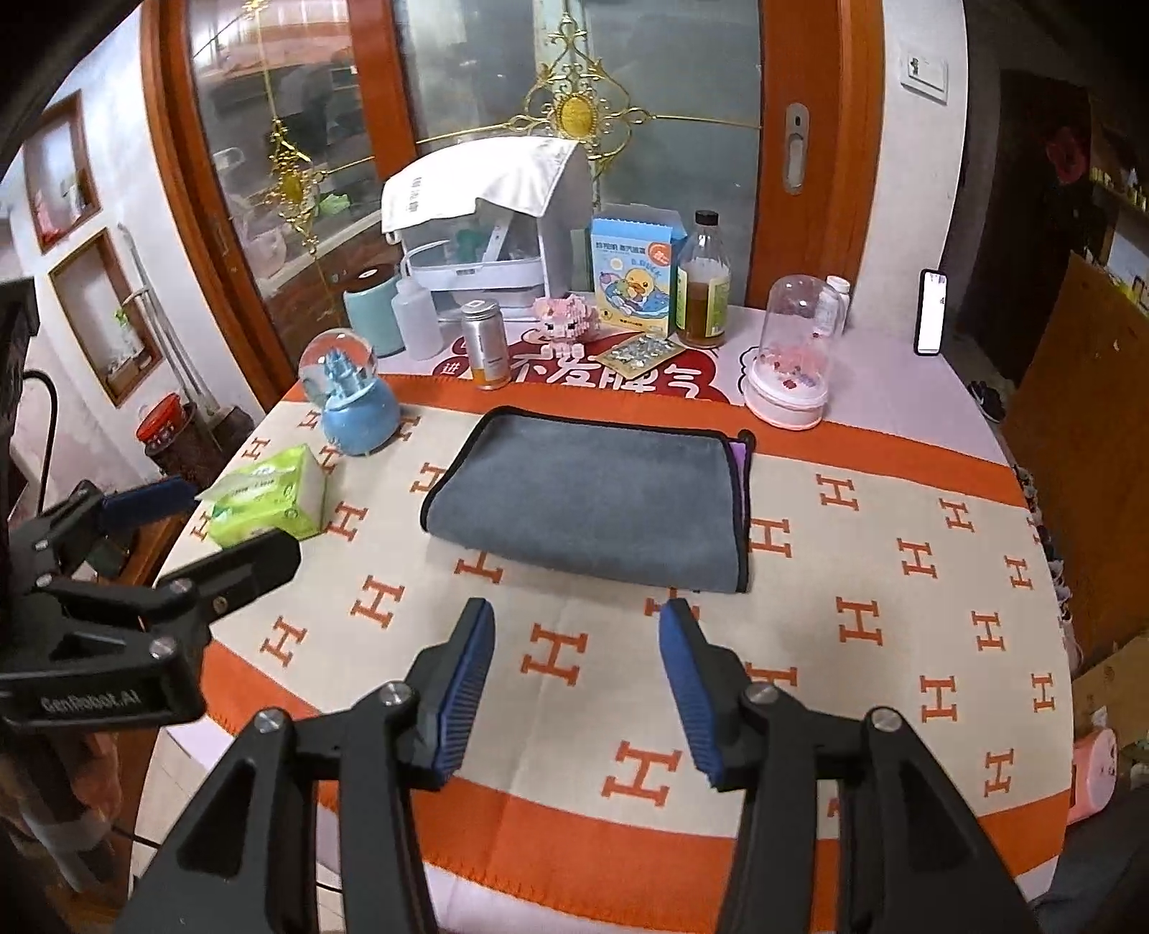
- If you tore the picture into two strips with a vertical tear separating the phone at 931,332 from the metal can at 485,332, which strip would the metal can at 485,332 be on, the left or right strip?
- Left
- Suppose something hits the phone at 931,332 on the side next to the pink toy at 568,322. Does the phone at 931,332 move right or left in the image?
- Right
